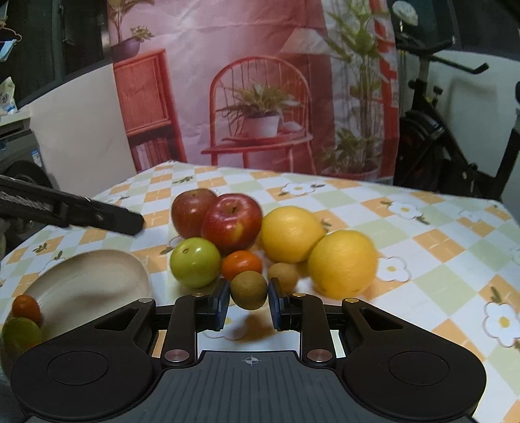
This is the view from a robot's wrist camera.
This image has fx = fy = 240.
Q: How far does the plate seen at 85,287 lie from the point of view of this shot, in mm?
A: 218mm
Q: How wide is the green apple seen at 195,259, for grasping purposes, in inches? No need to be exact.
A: 2in
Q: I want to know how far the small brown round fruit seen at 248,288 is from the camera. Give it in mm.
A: 139mm
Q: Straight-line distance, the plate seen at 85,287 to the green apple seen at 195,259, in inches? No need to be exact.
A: 6in
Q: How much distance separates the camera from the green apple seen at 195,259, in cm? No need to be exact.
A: 20cm
